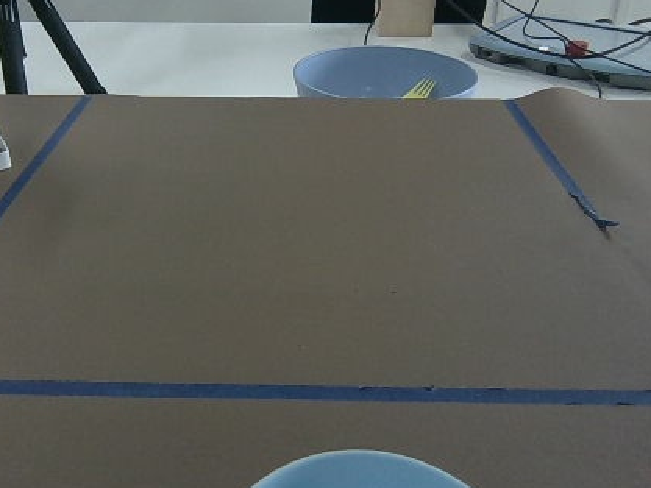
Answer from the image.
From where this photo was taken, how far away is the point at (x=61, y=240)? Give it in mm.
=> about 447 mm
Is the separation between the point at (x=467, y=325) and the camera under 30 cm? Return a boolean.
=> false
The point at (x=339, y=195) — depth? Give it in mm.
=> about 510 mm
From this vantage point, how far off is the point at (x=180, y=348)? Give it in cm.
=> about 36.5 cm
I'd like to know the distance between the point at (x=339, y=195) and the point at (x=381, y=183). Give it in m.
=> about 0.038 m
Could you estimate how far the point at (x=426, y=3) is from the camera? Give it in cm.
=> about 120.8 cm
